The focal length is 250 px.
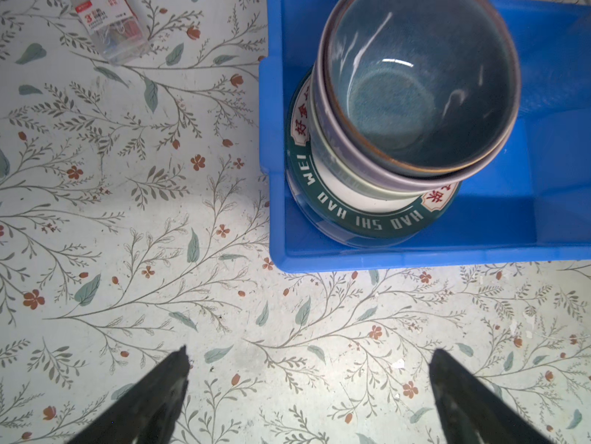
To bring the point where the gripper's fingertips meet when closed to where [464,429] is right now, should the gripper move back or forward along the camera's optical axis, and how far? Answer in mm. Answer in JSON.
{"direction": "back", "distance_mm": 18}

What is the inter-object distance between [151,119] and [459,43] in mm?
313

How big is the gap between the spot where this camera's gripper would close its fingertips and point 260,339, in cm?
20.2

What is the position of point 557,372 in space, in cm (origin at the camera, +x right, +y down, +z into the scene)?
(33.5, 18.0, 30.2)

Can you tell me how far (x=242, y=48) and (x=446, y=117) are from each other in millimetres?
248

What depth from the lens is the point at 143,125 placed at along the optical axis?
29.0 cm

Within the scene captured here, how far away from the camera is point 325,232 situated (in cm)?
27.5

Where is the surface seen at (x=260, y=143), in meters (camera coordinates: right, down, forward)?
(-0.028, -0.059, 0.201)

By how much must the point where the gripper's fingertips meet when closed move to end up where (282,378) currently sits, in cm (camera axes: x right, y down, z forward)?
(-1.7, 11.1, 18.2)

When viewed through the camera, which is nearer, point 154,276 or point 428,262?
point 428,262

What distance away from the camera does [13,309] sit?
0.26 m

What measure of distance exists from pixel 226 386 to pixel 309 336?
0.10 metres

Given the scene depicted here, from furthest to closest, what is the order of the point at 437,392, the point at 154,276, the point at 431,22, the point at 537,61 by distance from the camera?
the point at 537,61, the point at 154,276, the point at 431,22, the point at 437,392

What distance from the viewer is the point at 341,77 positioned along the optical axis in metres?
0.20

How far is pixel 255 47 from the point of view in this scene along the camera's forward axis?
31.2 cm

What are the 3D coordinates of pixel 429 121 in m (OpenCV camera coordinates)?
(0.124, -0.087, 0.225)

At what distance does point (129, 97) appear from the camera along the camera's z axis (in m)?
0.29

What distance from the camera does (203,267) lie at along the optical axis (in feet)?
0.92

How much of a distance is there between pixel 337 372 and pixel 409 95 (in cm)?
28.2

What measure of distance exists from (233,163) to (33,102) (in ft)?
0.72

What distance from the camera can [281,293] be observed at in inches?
11.22

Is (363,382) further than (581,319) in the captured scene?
No

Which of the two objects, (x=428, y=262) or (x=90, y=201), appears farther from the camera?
(x=90, y=201)

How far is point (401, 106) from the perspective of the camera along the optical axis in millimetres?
227

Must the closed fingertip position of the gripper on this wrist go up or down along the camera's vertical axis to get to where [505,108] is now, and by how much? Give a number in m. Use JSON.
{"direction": "up", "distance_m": 0.127}

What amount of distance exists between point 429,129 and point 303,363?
261 millimetres

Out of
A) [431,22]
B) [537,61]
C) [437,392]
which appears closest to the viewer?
[437,392]
